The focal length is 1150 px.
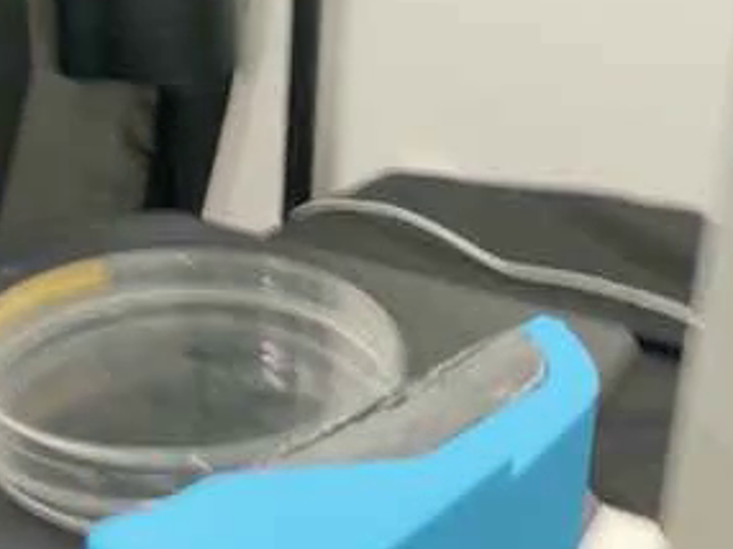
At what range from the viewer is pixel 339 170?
1.11 metres

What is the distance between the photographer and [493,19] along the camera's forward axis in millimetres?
993

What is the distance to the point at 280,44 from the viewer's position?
3.602 ft

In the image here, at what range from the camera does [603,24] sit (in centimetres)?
94.9

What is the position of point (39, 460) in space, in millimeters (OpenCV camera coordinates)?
(-58, 33, 210)

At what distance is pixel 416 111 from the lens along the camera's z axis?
3.463 ft

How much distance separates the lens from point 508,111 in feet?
3.33

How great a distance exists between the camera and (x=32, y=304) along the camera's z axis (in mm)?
251

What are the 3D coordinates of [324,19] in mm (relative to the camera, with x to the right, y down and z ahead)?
(-40, -239, 1071)

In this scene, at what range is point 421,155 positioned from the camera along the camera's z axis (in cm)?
106.7
